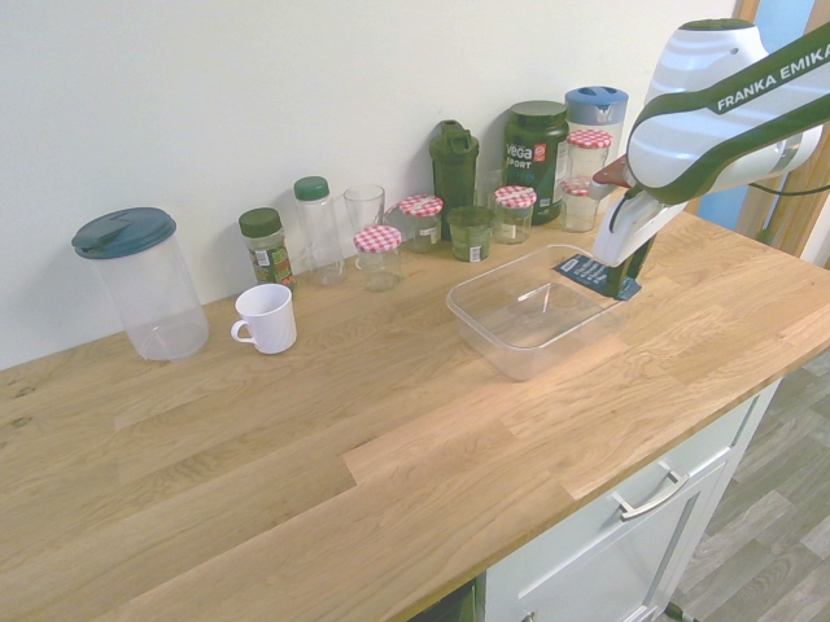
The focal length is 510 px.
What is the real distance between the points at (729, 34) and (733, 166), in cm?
14.6
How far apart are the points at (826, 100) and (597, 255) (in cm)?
29.5
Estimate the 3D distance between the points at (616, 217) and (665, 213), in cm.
12.0
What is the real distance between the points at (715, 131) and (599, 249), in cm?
21.7
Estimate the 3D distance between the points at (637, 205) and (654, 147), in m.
0.142
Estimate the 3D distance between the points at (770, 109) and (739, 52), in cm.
14.8
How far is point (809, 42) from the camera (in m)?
0.343
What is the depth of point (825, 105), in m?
0.344
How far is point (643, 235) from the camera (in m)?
0.632
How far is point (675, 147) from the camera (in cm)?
43.9
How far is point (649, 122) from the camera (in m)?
0.459
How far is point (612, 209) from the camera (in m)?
0.590
